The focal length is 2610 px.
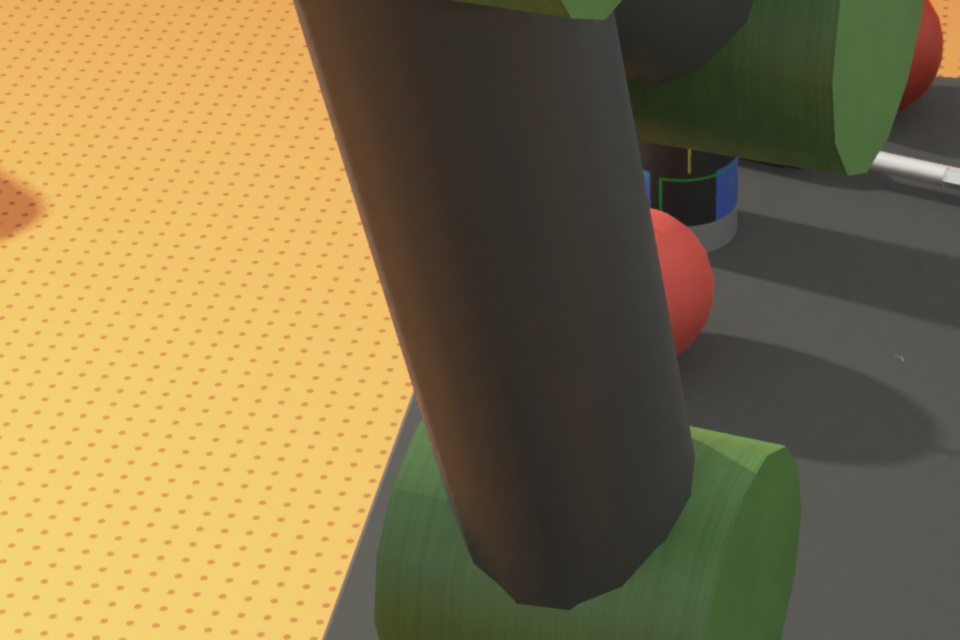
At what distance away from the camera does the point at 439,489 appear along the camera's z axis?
0.766 m

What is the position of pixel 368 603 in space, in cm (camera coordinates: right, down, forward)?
(-4.1, 10.4, 95.8)

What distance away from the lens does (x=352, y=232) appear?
270.4 centimetres

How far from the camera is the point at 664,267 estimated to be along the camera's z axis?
1.047 meters

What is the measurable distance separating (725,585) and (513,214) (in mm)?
171

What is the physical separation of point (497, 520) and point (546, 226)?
12.4 cm

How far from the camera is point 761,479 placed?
759mm

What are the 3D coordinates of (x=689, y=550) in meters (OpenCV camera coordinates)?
(0.059, 0.065, 0.737)

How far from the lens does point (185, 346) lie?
2.529 meters

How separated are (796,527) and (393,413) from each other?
1616 millimetres

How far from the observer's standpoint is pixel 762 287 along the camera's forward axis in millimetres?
1135

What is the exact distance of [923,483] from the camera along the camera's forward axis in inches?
39.69

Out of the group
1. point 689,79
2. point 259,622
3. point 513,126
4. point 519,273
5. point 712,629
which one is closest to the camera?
point 513,126

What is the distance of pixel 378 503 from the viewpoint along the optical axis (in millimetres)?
1011

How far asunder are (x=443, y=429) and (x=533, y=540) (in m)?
0.045

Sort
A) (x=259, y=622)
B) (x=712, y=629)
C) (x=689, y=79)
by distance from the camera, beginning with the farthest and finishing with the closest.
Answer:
(x=259, y=622) → (x=712, y=629) → (x=689, y=79)

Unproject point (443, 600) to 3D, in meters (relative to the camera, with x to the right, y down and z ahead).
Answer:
(-0.011, 0.082, 0.764)

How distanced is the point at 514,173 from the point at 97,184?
7.369 ft

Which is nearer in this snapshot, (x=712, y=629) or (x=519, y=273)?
(x=519, y=273)

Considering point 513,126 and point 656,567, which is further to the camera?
point 656,567

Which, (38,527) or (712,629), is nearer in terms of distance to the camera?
(712,629)

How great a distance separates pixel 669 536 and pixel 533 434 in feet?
0.250

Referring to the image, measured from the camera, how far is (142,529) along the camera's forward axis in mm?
2278
